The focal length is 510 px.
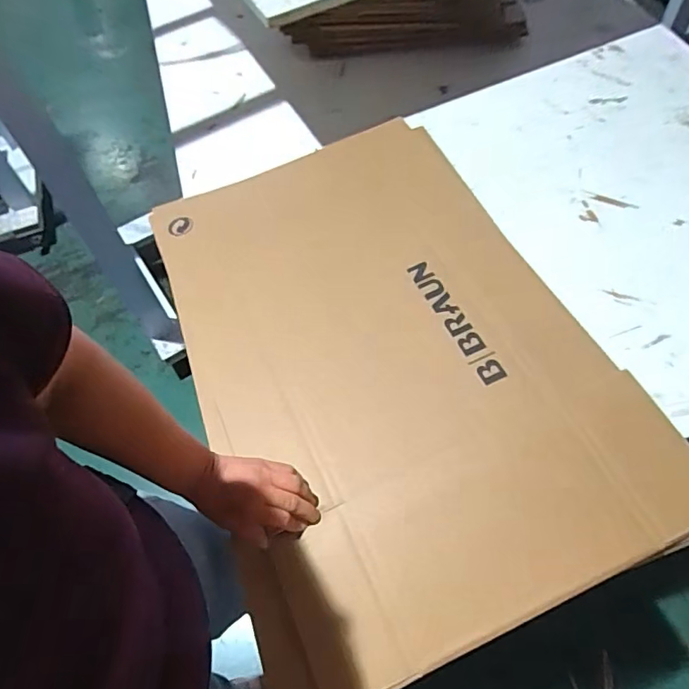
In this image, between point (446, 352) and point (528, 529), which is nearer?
point (528, 529)

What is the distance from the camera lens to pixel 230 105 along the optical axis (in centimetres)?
113.8

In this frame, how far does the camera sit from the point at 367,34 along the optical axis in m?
1.14

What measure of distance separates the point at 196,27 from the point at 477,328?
105.8 centimetres

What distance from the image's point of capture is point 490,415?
0.64 meters

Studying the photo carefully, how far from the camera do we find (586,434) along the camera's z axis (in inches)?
23.91

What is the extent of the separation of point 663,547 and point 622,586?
761mm

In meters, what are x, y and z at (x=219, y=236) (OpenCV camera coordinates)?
(-0.206, -0.174, 0.844)

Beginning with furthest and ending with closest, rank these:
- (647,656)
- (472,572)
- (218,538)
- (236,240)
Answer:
(647,656) → (236,240) → (218,538) → (472,572)

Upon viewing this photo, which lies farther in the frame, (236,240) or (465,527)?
(236,240)

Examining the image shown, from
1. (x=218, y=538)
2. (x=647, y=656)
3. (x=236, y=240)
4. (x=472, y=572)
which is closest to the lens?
(x=472, y=572)

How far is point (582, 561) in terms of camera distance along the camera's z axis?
20.64 inches

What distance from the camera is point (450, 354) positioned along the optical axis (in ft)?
2.28

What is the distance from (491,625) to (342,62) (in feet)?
3.91

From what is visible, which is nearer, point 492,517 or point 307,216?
point 492,517

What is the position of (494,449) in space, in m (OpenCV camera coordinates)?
(0.180, 0.128, 0.614)

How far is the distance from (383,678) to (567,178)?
2.805ft

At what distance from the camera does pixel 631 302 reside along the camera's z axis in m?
0.79

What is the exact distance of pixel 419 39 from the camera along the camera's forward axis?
1.15 meters

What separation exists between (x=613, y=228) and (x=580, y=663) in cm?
91.2

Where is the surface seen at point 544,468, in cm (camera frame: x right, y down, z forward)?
(23.1, 14.5, 58.9)

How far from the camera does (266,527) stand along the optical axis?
21.54 inches

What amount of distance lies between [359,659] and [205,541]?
25.0cm
